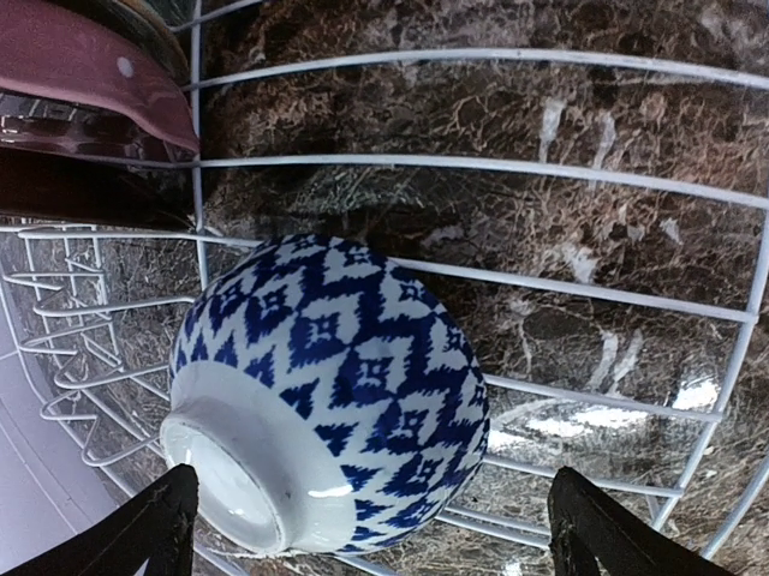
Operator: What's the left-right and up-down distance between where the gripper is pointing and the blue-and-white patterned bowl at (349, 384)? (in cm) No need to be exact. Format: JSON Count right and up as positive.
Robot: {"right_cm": -1, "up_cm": 3}
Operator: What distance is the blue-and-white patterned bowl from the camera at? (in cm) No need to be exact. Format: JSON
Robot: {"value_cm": 9}
